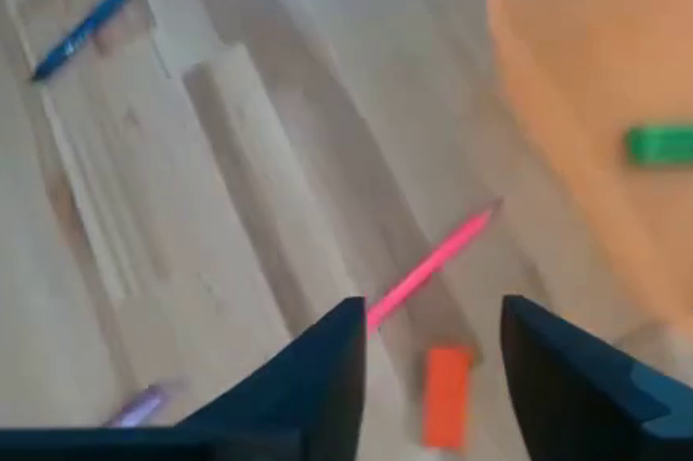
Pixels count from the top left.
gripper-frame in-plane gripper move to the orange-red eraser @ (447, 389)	1.7 cm right, then 11.1 cm down.
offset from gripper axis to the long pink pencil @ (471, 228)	3.1 cm right, then 4.0 cm down.
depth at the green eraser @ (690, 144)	26.0 cm.
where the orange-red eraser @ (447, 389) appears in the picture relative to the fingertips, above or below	Below.
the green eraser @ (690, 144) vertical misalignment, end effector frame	0.4 cm up.
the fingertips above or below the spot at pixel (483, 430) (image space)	Above.
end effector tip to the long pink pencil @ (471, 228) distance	16.9 cm.
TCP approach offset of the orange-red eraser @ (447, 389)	12.1 cm.
